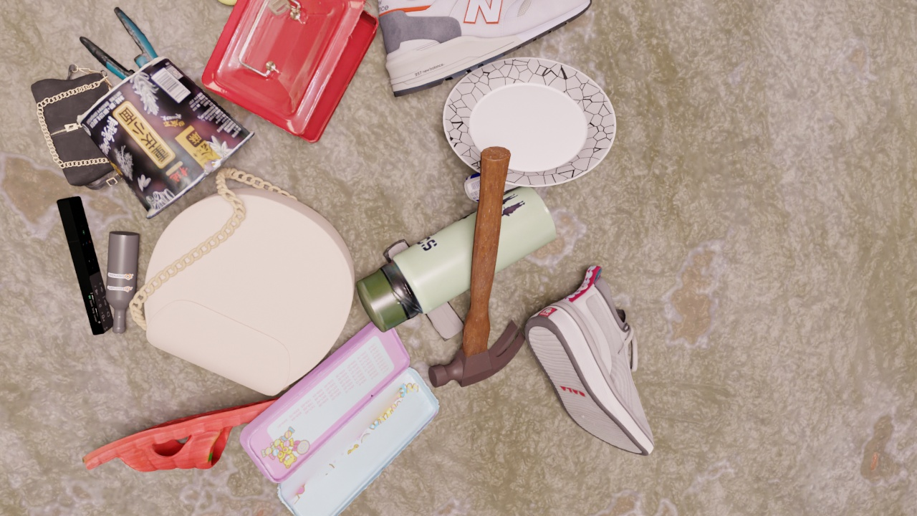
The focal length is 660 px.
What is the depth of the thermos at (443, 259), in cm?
75.3
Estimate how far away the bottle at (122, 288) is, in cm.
72.6
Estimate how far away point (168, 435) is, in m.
0.708
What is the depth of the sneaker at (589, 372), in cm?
82.0
